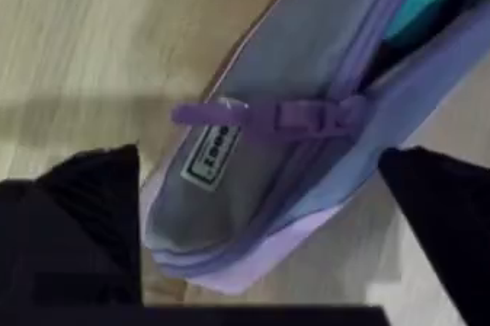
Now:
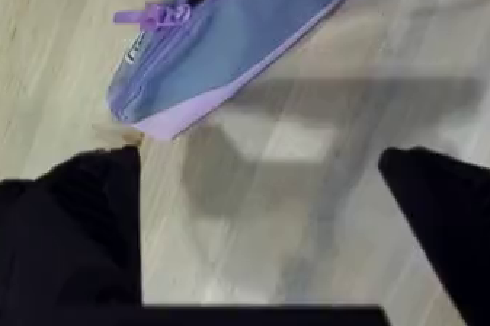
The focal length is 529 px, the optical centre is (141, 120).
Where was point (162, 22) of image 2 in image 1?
[319, 131]
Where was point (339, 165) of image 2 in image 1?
hidden
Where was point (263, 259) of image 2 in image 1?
out of view
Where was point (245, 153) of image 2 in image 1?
[349, 292]
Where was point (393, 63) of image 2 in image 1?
out of view
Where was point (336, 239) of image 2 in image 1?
out of view
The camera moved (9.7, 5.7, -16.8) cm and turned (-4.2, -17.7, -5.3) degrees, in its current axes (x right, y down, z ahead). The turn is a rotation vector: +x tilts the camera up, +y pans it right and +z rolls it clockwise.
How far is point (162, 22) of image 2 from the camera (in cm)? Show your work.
Same point in image 1: (319, 131)
Lens distortion: small
Corrected for the turn = (319, 131) rotated by (4.2, 17.7, 5.3) degrees = (529, 118)
Shift in x = 529 - 162 = 367 px
Pixels from centre = 529 - 141 = 388 px
Depth = (focal length · move right - pixels from centre · move ahead) / shift = (529 · 9.7 - 388 · (-16.8)) / 367 = (5131.3 - (-6518.4)) / 367 = 11649.7 / 367 = 31.7 cm
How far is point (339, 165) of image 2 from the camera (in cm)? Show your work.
Same point in image 1: hidden, so can't triangulate
Depth by eye ≈ 37.7 cm
